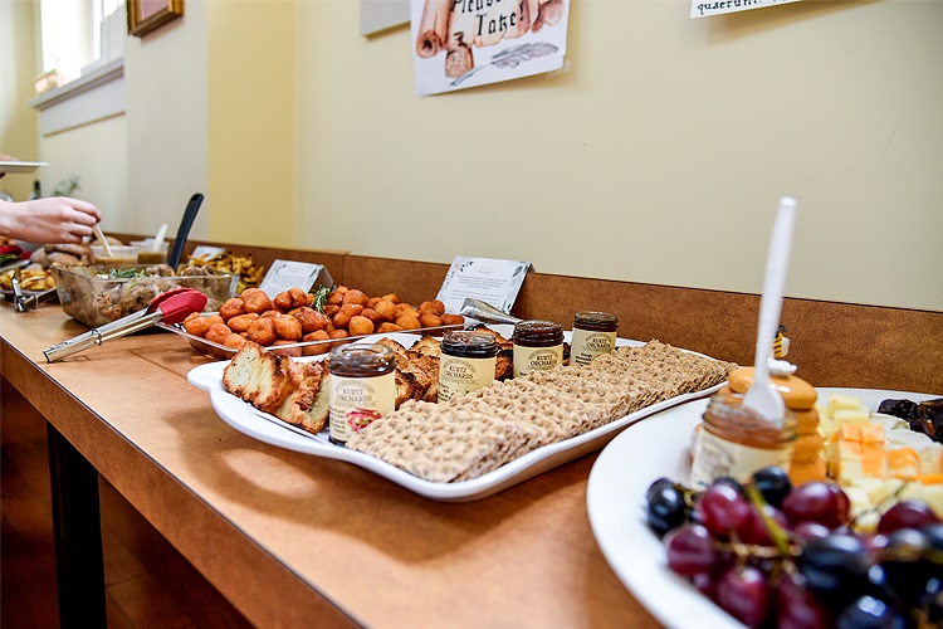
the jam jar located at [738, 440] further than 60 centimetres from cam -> no
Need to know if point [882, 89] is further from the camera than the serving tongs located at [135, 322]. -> no
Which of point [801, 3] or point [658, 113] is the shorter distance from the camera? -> point [801, 3]
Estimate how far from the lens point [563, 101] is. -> 100 centimetres
